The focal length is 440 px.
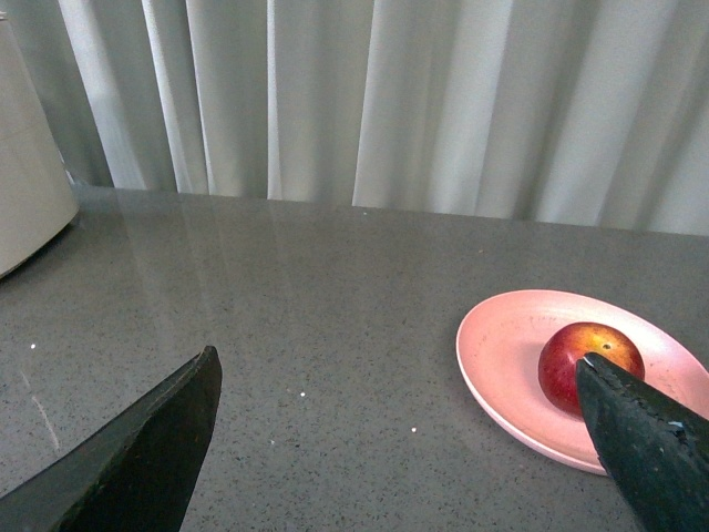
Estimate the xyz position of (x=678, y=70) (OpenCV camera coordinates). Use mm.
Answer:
(435, -271, 587)

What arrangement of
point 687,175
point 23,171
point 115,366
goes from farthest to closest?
point 687,175, point 23,171, point 115,366

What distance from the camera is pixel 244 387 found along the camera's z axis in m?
0.41

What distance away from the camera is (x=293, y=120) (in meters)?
0.69

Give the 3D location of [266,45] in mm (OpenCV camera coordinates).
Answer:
(-131, -341, 659)

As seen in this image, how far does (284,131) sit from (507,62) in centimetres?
34.1

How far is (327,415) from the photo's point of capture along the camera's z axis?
38.6 centimetres

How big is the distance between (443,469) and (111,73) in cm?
73.5

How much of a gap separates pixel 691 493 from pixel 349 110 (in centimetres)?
69.6

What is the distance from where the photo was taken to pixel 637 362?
0.35 metres

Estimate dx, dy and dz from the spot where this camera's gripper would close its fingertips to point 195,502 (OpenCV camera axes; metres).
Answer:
(-0.123, 0.145, 0.216)

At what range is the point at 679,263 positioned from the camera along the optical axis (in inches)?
24.26

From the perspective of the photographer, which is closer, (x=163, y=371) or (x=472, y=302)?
(x=163, y=371)

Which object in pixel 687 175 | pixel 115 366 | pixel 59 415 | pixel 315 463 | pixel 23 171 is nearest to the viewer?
pixel 315 463

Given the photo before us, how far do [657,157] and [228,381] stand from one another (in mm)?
673

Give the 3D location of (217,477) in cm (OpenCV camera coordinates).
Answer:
(-10.4, 15.6, 33.5)

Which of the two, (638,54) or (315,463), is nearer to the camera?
(315,463)

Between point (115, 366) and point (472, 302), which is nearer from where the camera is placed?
point (115, 366)

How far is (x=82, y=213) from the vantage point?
29.23 inches

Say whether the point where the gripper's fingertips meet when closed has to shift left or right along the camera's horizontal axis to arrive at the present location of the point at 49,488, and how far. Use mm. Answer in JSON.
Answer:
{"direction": "left", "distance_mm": 51}

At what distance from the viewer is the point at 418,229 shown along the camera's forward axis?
0.70 m

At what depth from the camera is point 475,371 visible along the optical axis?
0.41 metres

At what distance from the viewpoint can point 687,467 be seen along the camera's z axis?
0.230 feet

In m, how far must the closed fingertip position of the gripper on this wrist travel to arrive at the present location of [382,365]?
0.35

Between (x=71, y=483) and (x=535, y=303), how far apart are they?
1.646 feet

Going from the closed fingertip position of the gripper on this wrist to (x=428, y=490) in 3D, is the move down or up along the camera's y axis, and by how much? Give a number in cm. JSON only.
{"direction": "down", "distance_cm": 14.0}

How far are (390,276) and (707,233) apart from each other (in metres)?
0.53
